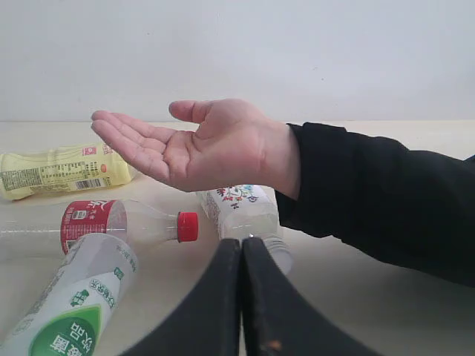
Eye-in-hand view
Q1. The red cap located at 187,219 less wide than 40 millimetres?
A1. yep

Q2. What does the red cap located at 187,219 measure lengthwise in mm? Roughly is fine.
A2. 28 millimetres

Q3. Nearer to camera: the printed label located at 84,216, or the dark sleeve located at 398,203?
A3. the dark sleeve

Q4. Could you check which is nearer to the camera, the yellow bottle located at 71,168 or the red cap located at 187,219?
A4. the red cap

